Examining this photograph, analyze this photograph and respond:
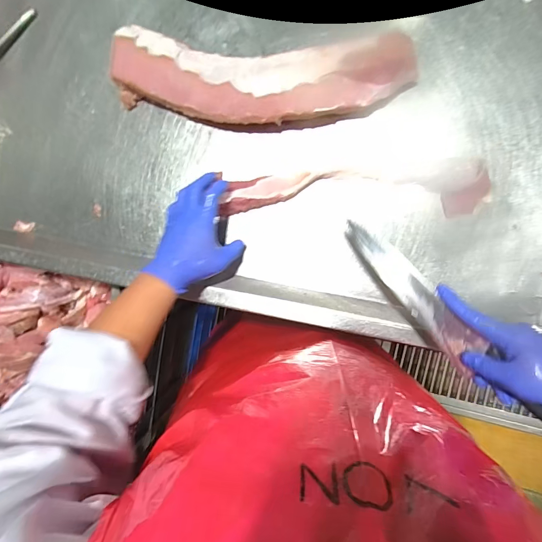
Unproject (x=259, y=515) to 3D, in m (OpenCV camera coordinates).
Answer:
(-0.006, 0.138, 0.195)

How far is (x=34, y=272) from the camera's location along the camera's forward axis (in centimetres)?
73.7

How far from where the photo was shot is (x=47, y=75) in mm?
589

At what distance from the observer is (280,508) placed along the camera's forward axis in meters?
0.198

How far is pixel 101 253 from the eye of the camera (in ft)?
1.849

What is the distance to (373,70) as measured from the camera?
18.33 inches

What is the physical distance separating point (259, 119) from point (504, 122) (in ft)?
1.128

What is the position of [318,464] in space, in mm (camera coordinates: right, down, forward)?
(31, 125, 224)

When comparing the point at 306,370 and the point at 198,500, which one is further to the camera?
the point at 306,370

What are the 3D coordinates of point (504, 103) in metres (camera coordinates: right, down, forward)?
(0.328, -0.234, 0.485)

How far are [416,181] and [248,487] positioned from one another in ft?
1.485

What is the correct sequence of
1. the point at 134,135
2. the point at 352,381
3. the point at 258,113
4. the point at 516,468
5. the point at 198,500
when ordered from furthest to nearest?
the point at 516,468, the point at 134,135, the point at 258,113, the point at 352,381, the point at 198,500

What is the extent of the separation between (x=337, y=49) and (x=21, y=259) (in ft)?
1.925

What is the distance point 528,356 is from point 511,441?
4.043ft

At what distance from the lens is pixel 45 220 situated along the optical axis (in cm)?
59.1

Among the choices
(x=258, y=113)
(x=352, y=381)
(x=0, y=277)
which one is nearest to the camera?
(x=352, y=381)

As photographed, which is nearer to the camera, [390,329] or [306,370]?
[306,370]

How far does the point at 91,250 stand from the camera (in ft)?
1.871

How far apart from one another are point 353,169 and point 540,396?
36.4 centimetres

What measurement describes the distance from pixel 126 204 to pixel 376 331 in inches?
17.34

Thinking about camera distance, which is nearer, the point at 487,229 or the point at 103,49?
the point at 487,229

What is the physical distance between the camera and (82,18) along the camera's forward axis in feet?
1.897

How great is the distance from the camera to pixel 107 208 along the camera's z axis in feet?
1.875
